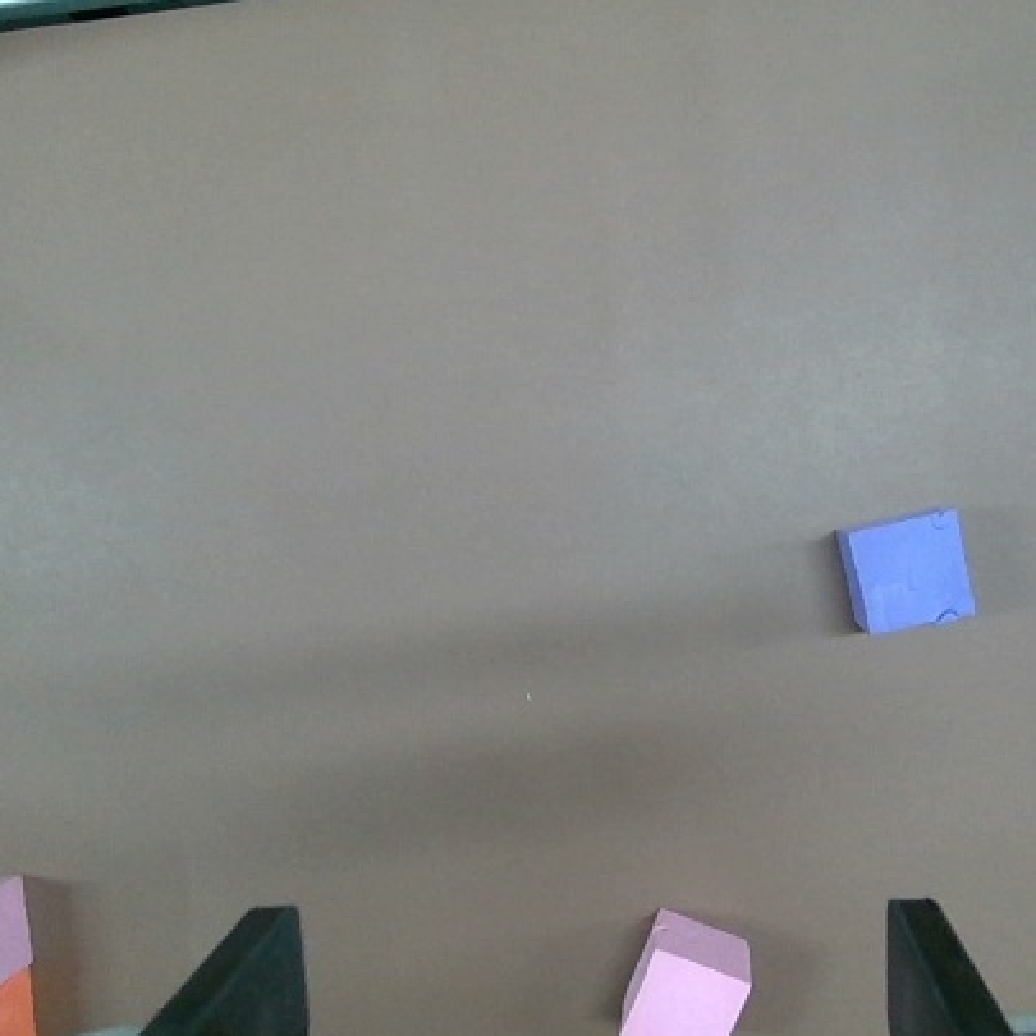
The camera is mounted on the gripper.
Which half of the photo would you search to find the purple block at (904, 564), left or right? right
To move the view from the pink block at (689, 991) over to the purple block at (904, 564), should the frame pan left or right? right
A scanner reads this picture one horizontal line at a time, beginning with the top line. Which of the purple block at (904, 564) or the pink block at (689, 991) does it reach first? the purple block
